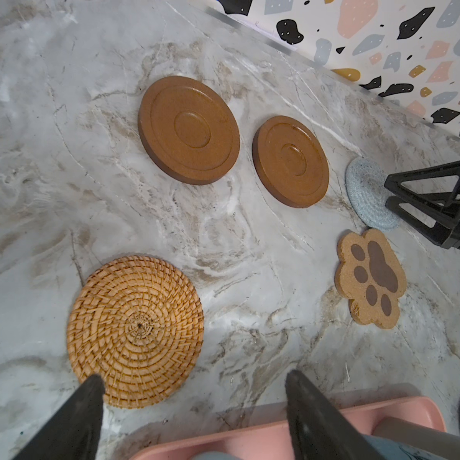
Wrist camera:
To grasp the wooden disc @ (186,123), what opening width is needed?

about 10.7 cm

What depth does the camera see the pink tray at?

about 21.9 cm

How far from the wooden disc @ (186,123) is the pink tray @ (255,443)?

about 28.2 cm

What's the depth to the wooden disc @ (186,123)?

about 26.2 cm

